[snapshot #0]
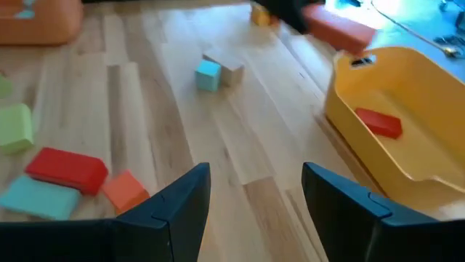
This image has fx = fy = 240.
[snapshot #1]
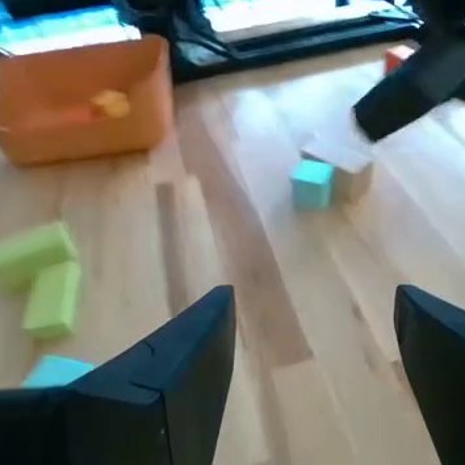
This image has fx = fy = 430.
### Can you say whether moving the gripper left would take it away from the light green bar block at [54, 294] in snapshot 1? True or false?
False.

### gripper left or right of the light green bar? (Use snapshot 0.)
Right.

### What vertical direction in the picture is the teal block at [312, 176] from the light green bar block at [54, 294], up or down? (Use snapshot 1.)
Up.

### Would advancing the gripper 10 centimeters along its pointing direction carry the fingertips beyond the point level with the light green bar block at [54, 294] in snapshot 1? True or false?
False.

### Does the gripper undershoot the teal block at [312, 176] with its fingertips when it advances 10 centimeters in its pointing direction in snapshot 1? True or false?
True.

